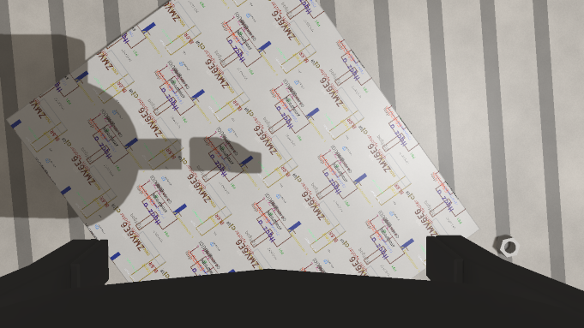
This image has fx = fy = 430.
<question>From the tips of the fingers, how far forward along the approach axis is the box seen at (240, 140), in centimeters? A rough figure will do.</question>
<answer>15</answer>
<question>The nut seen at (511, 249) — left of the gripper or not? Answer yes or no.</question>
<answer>No.</answer>
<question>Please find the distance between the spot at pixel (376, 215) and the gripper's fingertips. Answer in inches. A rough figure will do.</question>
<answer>7</answer>
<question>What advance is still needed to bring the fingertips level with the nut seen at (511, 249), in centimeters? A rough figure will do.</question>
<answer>18</answer>
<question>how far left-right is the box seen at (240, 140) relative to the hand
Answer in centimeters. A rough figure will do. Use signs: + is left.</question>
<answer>2</answer>
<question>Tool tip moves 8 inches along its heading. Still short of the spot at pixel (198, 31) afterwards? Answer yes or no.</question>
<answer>No.</answer>
